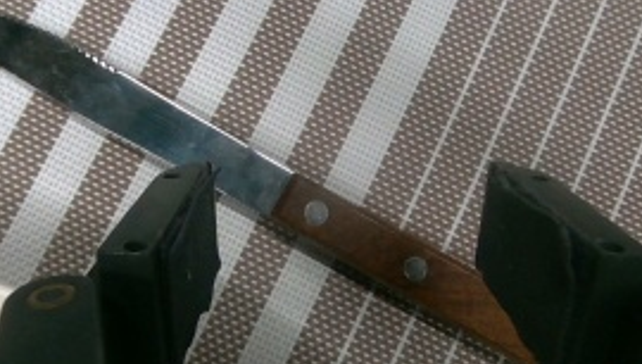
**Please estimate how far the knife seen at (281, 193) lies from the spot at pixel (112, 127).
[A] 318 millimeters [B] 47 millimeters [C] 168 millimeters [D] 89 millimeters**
B

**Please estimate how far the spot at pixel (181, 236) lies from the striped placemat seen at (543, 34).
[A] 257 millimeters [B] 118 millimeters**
B

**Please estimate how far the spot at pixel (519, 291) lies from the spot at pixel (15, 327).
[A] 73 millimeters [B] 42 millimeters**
A

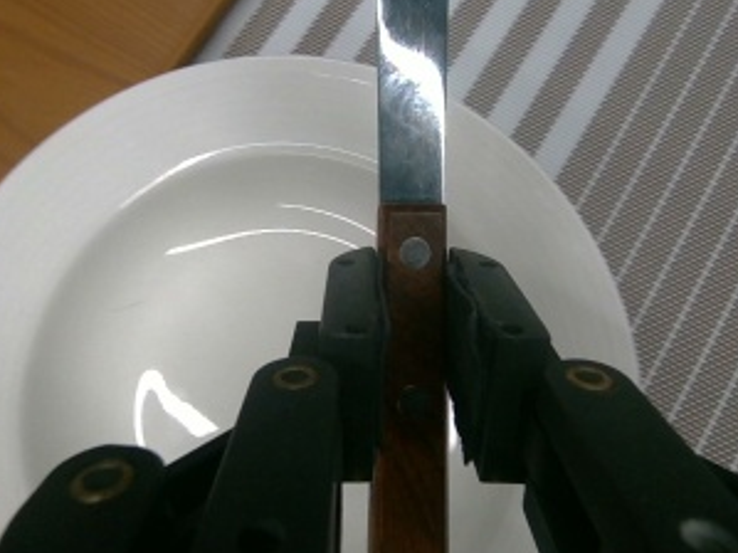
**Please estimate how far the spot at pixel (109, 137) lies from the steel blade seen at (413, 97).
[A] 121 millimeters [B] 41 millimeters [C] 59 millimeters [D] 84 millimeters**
A

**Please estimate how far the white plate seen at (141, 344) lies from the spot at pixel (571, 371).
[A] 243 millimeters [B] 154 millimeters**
B

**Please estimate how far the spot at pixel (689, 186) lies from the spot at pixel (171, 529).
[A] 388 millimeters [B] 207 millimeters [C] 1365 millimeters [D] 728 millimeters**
B

